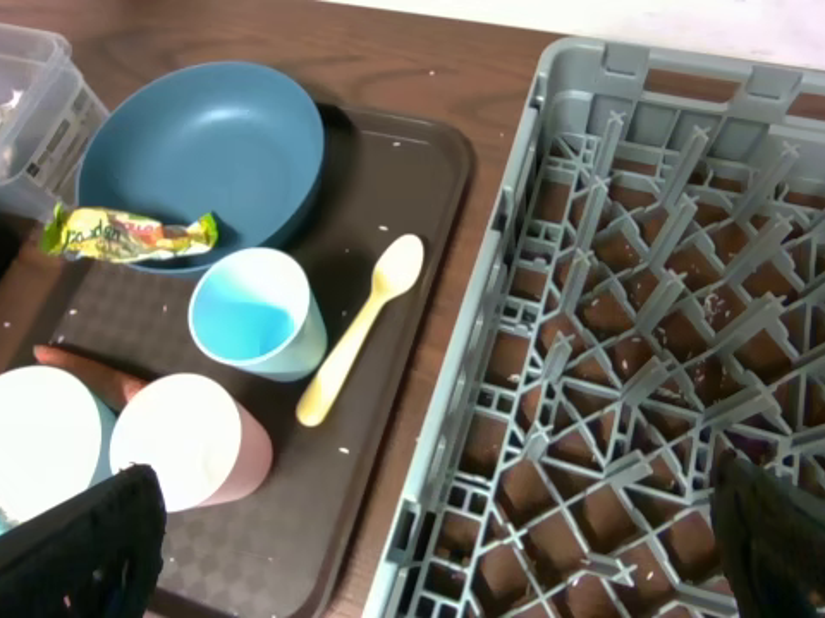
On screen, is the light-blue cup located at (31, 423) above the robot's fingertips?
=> yes
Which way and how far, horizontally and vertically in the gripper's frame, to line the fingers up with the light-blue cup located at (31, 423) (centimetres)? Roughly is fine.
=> 28 left; 17 down
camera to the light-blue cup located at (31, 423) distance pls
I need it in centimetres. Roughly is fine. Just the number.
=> 39
